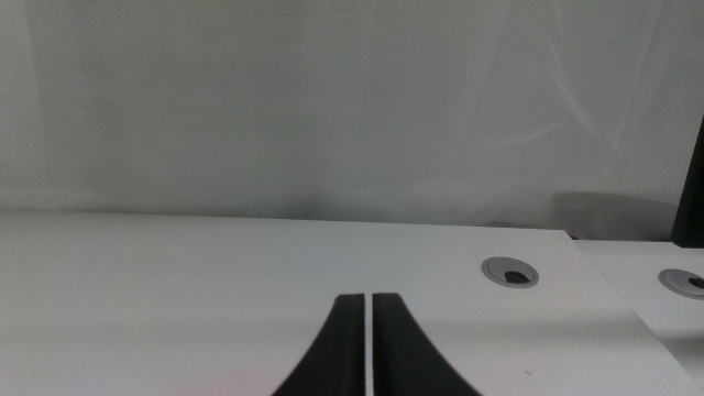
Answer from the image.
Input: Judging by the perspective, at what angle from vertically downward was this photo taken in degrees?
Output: 66
